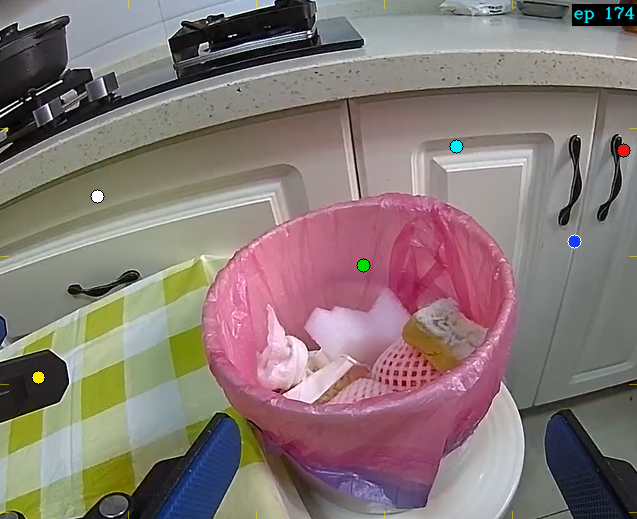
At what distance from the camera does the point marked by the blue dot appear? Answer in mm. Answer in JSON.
{"result_mm": 521}

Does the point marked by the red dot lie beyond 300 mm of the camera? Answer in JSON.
{"result": true}

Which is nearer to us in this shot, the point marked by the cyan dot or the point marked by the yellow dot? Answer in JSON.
{"result": "point marked by the yellow dot"}

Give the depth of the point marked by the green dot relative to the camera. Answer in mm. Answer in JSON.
{"result_mm": 438}

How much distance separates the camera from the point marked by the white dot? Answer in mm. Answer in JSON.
{"result_mm": 468}

